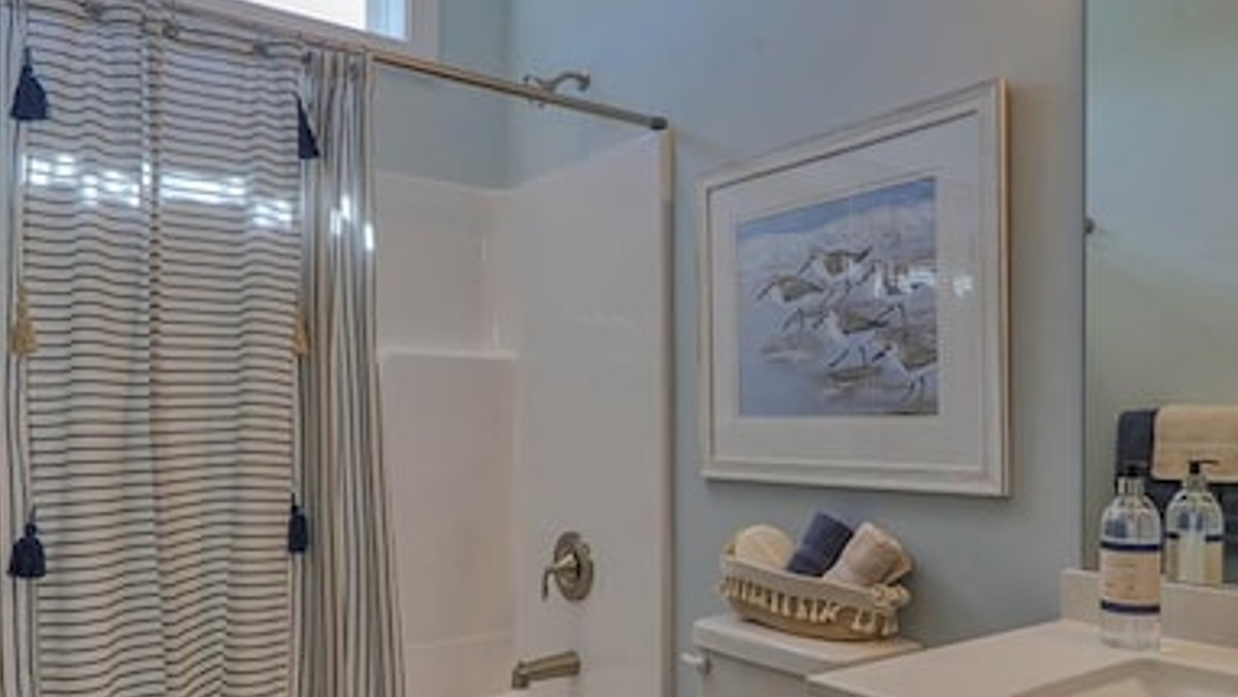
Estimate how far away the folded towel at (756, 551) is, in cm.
182.9
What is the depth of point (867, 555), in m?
1.666
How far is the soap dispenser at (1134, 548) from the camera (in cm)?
126.3
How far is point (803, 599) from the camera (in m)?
1.651
